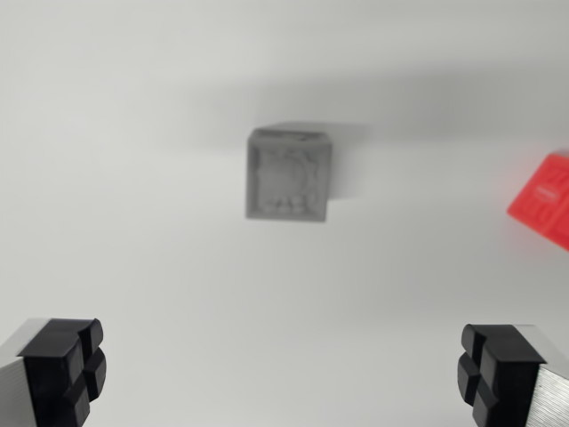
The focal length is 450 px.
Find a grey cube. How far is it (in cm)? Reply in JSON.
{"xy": [287, 160], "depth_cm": 29.1}
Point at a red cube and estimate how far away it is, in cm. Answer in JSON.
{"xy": [540, 206], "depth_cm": 31.8}
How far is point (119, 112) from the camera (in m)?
0.33
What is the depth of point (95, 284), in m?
0.37
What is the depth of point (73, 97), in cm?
33.0
